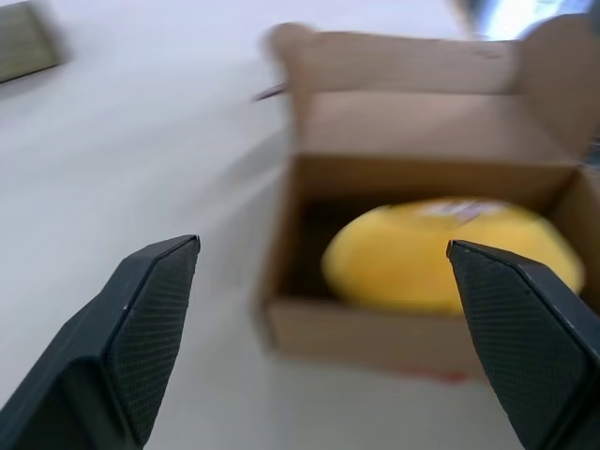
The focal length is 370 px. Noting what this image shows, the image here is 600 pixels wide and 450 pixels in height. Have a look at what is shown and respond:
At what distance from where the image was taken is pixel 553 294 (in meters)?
0.066

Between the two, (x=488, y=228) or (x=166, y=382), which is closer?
(x=166, y=382)

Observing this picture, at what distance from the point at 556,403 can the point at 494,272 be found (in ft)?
0.091

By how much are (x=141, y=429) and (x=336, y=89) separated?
242mm

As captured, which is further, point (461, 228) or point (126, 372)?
point (461, 228)

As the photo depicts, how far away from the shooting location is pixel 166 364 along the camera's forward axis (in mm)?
77

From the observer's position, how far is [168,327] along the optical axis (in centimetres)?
7.7

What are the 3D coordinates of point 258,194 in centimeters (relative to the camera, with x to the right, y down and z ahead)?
(-2.9, -2.2, 25.5)

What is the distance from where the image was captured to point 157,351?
7.2cm

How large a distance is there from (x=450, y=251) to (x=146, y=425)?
0.087m

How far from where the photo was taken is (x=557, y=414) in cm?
6.1

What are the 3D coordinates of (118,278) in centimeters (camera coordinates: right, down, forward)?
(-3.5, 1.0, 7.0)

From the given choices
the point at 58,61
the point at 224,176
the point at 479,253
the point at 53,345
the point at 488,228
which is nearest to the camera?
the point at 53,345

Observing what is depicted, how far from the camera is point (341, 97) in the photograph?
256 millimetres

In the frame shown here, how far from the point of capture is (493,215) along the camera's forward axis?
176 mm

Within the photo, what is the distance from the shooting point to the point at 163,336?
7.4 centimetres

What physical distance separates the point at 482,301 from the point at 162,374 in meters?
0.072
